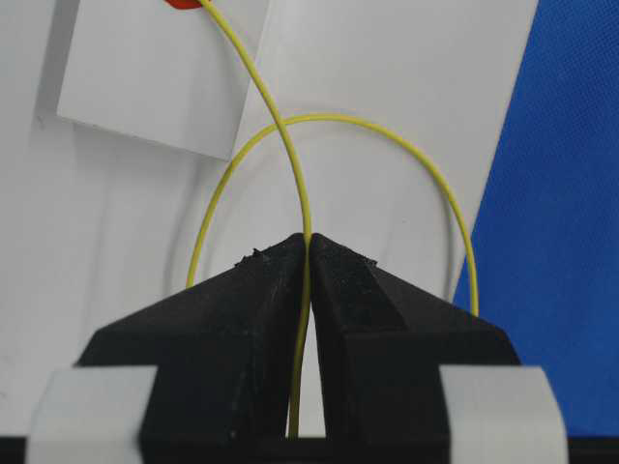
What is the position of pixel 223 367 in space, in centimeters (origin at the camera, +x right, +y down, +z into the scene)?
(-0.8, 1.6, 7.0)

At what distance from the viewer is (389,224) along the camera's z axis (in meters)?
0.216

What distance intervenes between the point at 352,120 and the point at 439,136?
32mm

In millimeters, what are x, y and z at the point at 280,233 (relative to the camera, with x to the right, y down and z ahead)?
(-6, 2, 214)

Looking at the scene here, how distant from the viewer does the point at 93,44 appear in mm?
181

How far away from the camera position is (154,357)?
0.072 meters

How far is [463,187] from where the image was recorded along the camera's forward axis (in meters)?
0.217

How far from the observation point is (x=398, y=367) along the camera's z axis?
0.071 meters

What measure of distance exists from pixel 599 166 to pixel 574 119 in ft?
0.065

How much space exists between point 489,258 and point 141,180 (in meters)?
0.128

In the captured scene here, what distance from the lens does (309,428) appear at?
23.1 centimetres

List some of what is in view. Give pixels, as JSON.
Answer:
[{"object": "solder", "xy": [281, 135]}]

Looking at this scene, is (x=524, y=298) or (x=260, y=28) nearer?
(x=260, y=28)

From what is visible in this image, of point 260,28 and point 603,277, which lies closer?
point 260,28

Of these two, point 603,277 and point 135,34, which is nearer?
point 135,34

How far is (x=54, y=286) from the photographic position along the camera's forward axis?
20.9cm

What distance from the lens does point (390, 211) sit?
0.216 m
